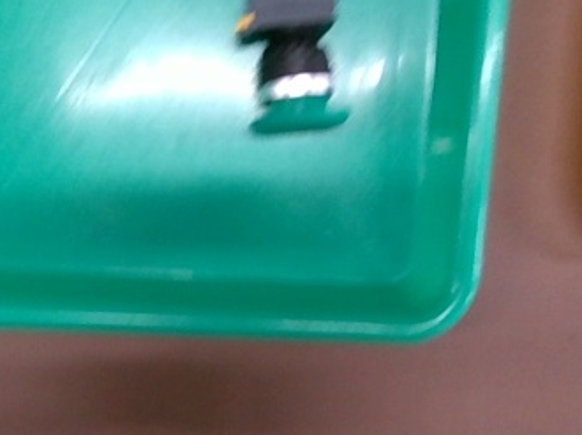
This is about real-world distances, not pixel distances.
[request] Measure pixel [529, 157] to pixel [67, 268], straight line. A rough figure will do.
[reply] 207 mm
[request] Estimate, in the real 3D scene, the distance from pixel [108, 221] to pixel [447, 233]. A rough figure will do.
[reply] 145 mm
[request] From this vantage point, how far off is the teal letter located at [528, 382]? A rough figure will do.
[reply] I don't see the teal letter anywhere in the frame.
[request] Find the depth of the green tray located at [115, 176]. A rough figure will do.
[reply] 290 mm
